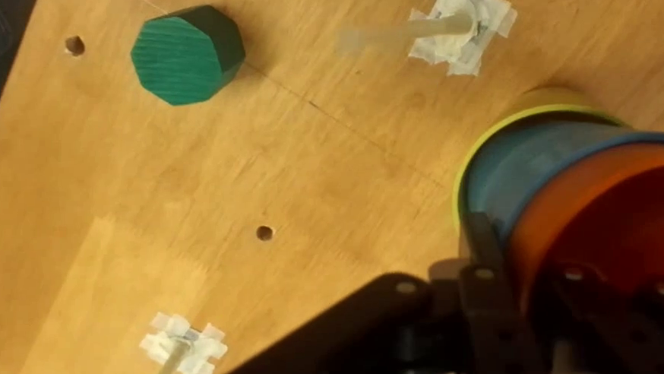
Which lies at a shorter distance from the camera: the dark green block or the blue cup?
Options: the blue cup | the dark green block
the blue cup
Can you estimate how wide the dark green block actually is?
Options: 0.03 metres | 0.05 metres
0.05 metres
